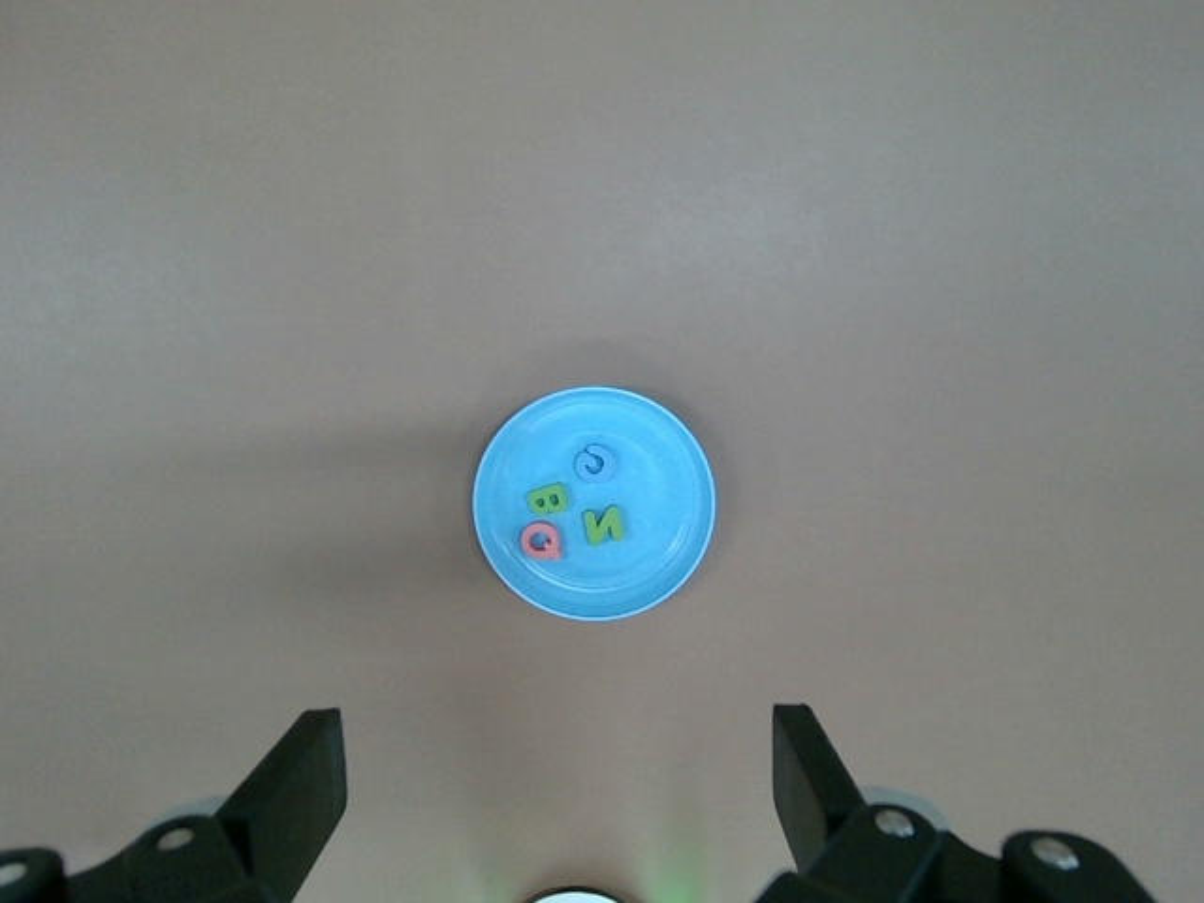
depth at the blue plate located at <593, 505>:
62 centimetres
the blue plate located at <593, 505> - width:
20 centimetres
